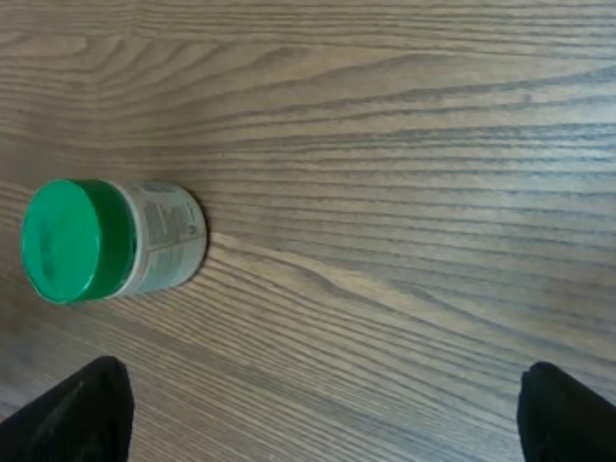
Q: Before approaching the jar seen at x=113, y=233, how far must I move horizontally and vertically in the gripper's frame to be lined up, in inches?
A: To line the gripper up with the jar seen at x=113, y=233 in its own frame, it should move 4.4 inches to the left and 2.8 inches down.
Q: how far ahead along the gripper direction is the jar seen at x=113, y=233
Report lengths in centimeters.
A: Approximately 17.7 centimeters.
